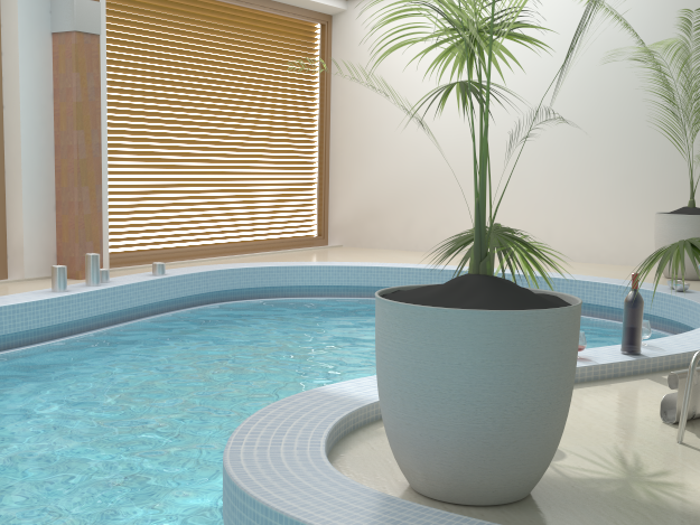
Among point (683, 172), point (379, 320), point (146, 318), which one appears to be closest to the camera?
point (379, 320)

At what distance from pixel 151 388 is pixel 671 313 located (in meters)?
4.43

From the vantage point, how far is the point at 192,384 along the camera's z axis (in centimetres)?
591

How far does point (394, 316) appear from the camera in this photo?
307cm

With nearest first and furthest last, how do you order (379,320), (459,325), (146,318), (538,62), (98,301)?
(459,325), (379,320), (98,301), (146,318), (538,62)

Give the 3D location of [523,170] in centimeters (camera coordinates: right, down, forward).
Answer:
(204, -108, 1189)

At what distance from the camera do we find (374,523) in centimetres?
272

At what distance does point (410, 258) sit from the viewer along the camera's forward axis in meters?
11.8

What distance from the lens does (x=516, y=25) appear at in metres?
4.31

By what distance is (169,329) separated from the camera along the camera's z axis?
7867mm

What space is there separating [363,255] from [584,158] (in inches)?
109

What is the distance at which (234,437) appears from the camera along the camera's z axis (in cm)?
355

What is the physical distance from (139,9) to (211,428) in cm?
665

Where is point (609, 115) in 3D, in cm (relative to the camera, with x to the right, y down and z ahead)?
(290, -163, 1133)

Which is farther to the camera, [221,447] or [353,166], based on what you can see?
[353,166]

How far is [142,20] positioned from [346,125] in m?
3.44

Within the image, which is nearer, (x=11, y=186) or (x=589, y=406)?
(x=589, y=406)

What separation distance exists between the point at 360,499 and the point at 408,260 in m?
8.63

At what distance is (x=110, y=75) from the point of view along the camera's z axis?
10.1 m

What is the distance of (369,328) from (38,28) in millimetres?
3929

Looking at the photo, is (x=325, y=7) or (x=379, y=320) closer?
(x=379, y=320)

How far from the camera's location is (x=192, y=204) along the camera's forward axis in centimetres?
1136

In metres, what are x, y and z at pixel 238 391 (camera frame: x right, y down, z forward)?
(-0.66, 0.75, 5.77)
